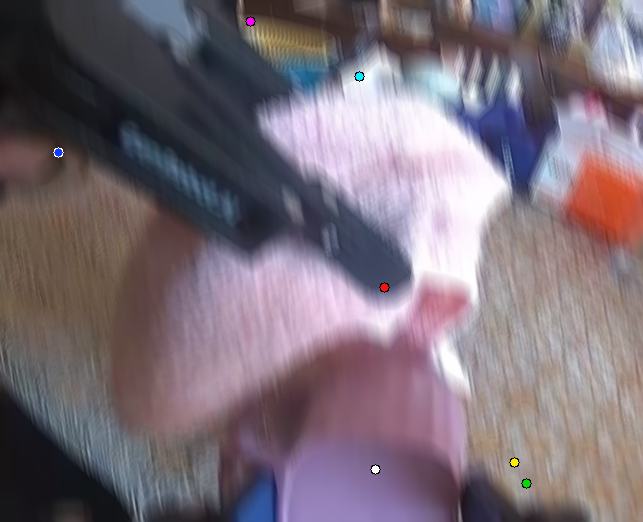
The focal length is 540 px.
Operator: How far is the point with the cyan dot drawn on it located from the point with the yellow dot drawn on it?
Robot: 0.524 m.
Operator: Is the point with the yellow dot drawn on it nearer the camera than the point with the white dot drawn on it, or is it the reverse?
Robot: The point with the white dot drawn on it.
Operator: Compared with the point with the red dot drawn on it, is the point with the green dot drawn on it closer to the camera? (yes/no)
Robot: No.
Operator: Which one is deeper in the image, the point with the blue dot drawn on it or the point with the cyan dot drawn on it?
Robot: The point with the cyan dot drawn on it.
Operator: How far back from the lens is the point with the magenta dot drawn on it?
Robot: 2.536 m.
